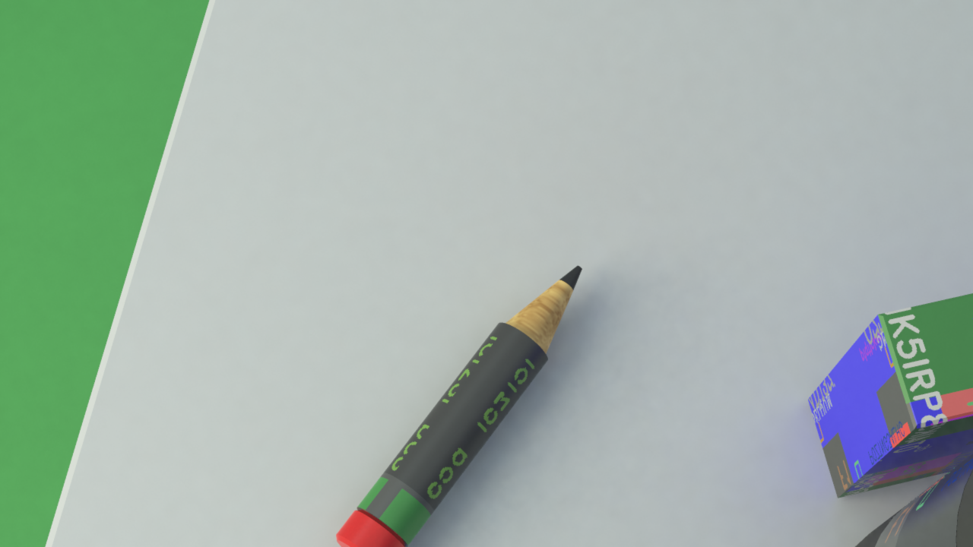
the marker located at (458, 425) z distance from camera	18.2 in
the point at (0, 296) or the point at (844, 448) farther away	The point at (0, 296)
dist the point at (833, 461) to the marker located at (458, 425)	3.7 in
